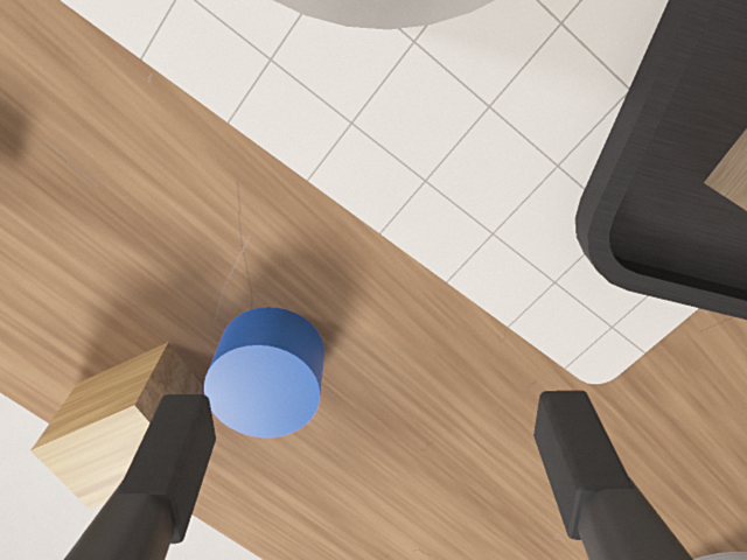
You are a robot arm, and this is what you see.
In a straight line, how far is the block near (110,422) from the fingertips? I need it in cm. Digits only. 13.0
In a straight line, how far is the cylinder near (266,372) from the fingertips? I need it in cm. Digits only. 10.4
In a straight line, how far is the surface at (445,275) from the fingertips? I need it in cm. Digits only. 11.5
